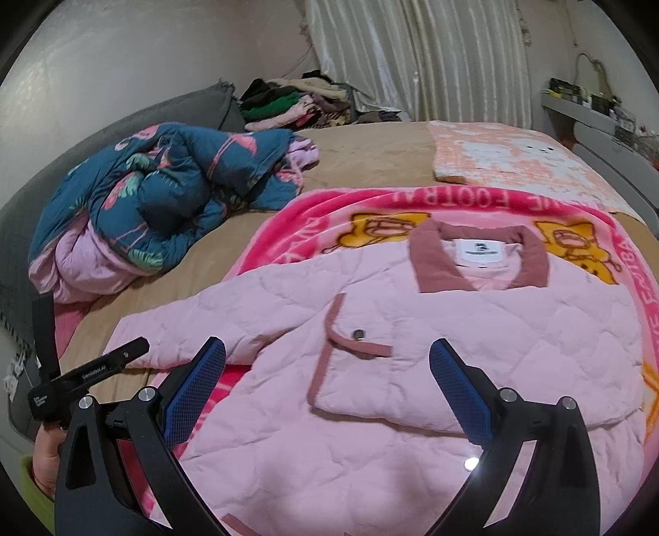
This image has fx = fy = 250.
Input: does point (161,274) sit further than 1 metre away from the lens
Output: no
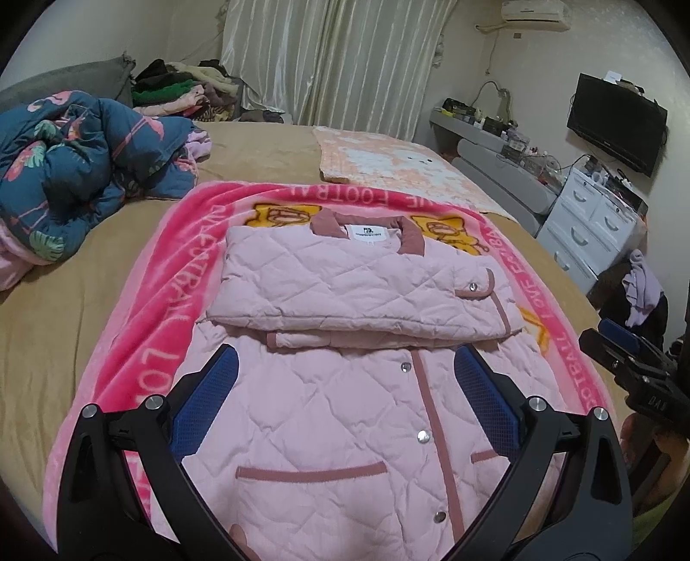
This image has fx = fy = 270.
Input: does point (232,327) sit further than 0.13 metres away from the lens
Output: yes
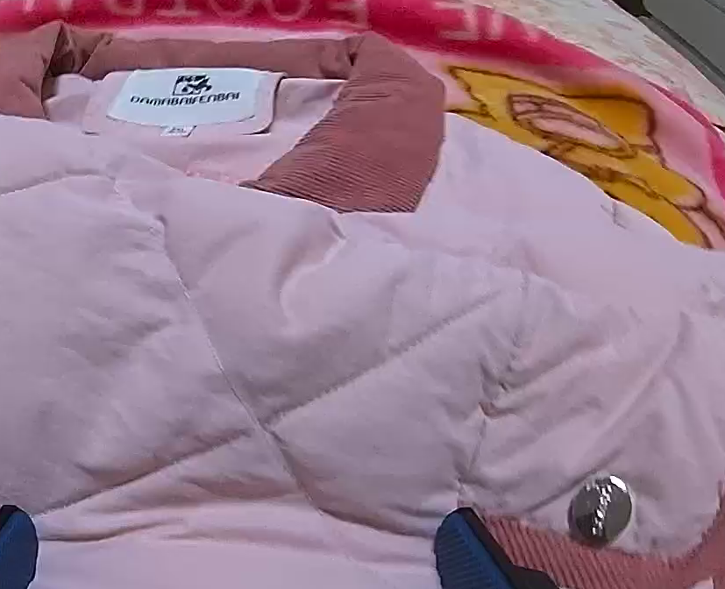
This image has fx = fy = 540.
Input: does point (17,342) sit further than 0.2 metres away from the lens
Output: no
